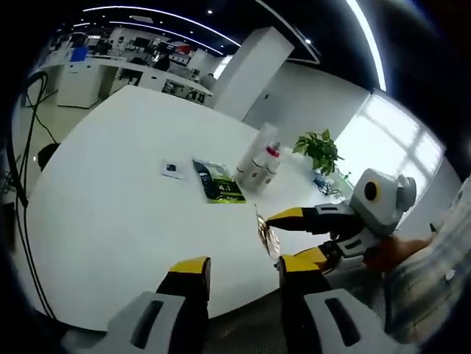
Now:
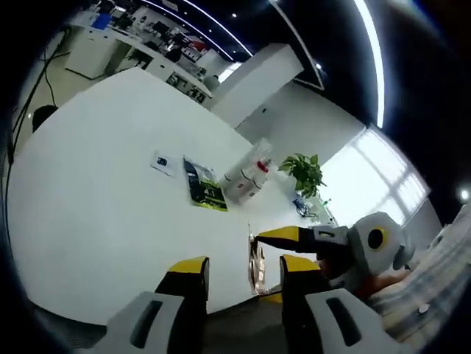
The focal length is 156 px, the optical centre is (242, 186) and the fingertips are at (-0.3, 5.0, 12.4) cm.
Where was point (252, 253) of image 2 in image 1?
[266, 239]
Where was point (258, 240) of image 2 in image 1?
[269, 224]
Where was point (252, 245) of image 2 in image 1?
[265, 232]
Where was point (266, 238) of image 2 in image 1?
[275, 221]
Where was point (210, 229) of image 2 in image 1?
[229, 224]
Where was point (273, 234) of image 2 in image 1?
[280, 216]
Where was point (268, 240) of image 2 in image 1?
[278, 223]
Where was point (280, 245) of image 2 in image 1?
[289, 227]
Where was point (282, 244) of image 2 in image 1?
[292, 225]
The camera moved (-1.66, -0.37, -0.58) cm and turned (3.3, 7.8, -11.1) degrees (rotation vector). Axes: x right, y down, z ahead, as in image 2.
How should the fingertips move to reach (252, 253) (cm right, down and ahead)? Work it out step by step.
In image 1: (266, 239)
Lens distortion: small
Corrected for the turn = (266, 239) rotated by (-3.3, -7.8, 11.1) degrees = (233, 250)
Parallax in x = 233 - 252 = -19 px
Pixels from centre = 233 - 242 = -9 px
Depth = (focal length * move right - pixels from centre * move ahead) / parallax = (156 * (-1.66) - (-9) * (-0.58)) / (-19) = (-258.96 - 5.22) / (-19) = -264.18 / (-19) = 13.9 cm
Right of the camera ~ 0.9 cm
Down from the camera ~ 6.3 cm
From the fingertips = (right, down, depth) - fingertips = (0.9, 6.3, 13.9) - (-0.3, 5.0, 12.4) = (1.2, 1.3, 1.5) cm
Between the fingers? maybe
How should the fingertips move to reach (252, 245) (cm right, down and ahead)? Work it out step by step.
In image 1: (265, 232)
Lens distortion: small
Corrected for the turn = (265, 232) rotated by (-3.3, -7.8, 11.1) degrees = (234, 243)
Parallax in x = 234 - 252 = -18 px
Pixels from centre = 234 - 242 = -8 px
Depth = (focal length * move right - pixels from centre * move ahead) / parallax = (156 * (-1.66) - (-8) * (-0.58)) / (-18) = (-258.96 - 4.64) / (-18) = -263.6 / (-18) = 14.6 cm
Right of the camera ~ 1.0 cm
Down from the camera ~ 5.9 cm
From the fingertips = (right, down, depth) - fingertips = (1.0, 5.9, 14.6) - (-0.3, 5.0, 12.4) = (1.3, 0.9, 2.2) cm
Between the fingers? no
